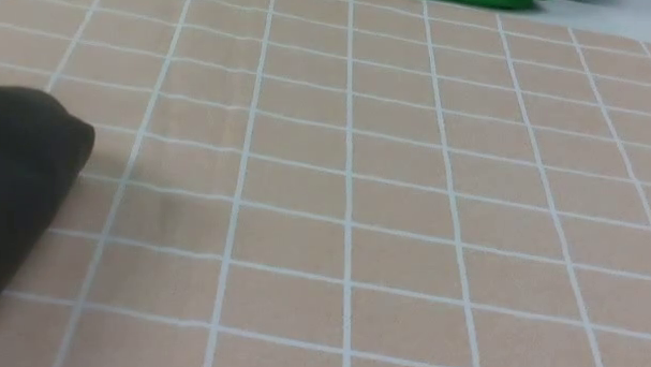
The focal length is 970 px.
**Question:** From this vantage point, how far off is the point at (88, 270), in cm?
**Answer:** 36.0 cm.

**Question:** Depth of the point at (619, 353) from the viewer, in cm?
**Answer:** 38.2 cm.

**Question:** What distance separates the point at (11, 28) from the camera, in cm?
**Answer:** 50.5 cm.

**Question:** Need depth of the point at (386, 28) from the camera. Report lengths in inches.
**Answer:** 23.7 in.

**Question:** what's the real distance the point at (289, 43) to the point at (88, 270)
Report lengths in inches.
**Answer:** 9.3 in.

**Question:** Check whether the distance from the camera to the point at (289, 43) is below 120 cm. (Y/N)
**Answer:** Y.

